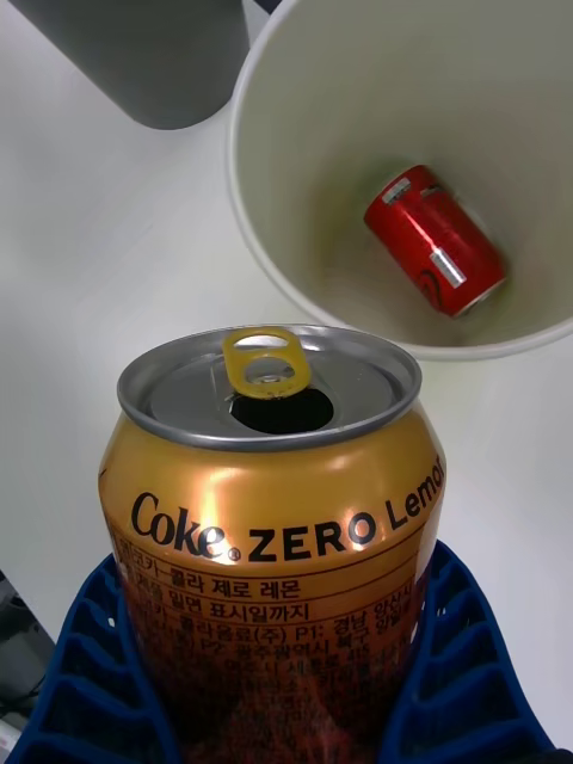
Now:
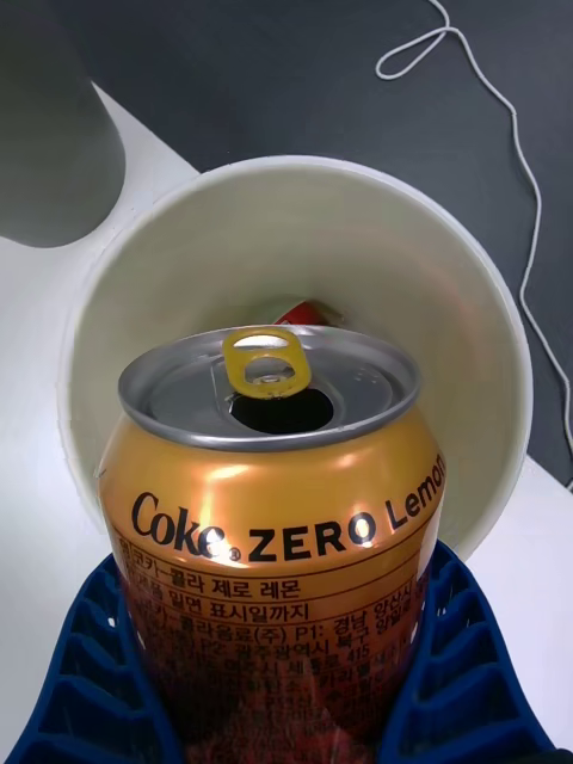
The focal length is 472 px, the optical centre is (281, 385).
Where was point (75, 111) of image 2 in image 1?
out of view
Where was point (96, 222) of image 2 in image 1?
[221, 108]
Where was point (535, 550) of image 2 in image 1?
out of view
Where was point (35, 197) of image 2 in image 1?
[179, 57]
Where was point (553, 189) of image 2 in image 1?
out of view
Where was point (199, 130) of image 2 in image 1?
hidden
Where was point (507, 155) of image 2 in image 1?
out of view
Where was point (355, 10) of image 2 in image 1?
out of view
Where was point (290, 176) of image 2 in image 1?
out of view
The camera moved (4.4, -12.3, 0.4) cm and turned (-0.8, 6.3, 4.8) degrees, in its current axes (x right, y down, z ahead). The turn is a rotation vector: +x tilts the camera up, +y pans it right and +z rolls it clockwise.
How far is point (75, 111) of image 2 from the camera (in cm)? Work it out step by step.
Match in image 1: out of view, so can't triangulate
Depth ≈ 34.2 cm
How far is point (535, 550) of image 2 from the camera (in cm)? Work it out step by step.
Match in image 1: out of view, so can't triangulate
Depth ≈ 44.8 cm
